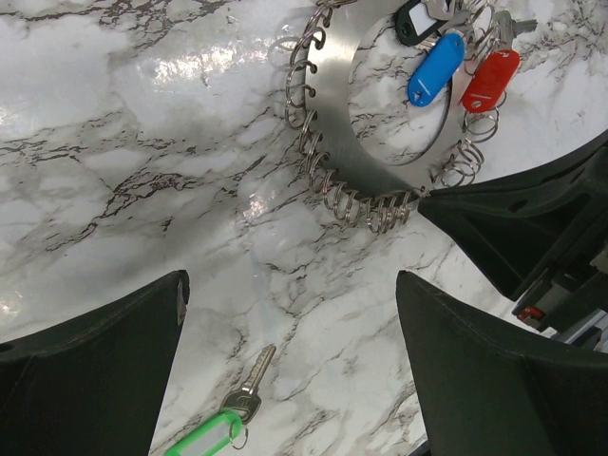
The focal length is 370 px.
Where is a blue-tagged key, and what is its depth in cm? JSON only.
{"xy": [444, 59], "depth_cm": 22.5}
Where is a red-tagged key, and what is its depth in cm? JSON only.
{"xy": [495, 73], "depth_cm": 24.0}
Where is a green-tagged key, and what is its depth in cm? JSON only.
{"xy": [218, 431], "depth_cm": 21.9}
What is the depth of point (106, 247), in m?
0.164
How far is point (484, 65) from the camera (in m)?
0.243
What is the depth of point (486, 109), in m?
0.248
